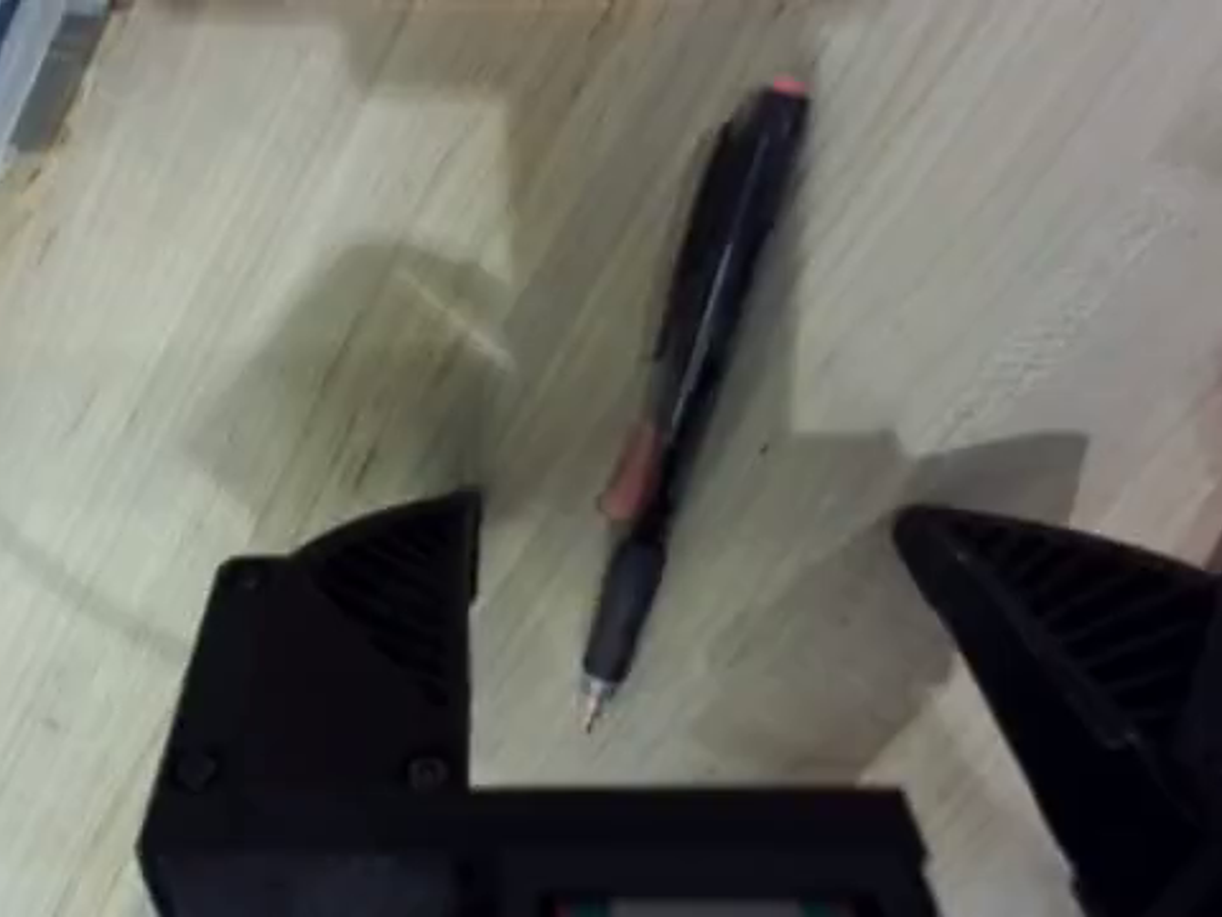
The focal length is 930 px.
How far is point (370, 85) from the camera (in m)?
0.177
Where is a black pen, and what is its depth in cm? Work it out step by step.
Pixel: (691, 411)
Edges: (581, 679), (780, 77)
Apparent size = √((780 − 581)² + (679 − 77)²) = 634 px
True size ≈ 13.1 cm
Depth = focal length × true size / apparent size = 930 × 13.1 / 634 = 19.2 cm
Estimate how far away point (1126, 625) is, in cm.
14.7
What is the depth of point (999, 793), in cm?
23.5
